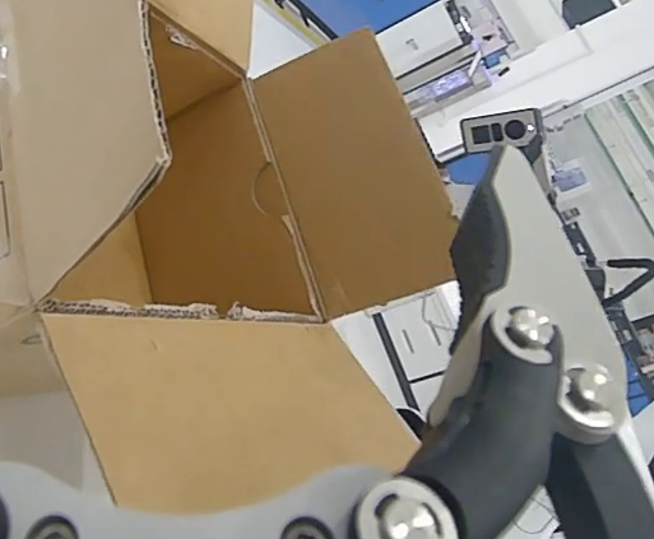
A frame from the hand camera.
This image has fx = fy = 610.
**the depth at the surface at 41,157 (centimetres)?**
20.0

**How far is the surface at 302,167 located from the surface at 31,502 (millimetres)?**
437

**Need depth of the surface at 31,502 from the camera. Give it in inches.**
2.5

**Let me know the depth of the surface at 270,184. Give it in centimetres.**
49.5

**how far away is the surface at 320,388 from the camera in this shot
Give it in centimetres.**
38.6

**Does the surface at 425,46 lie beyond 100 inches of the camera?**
Yes.

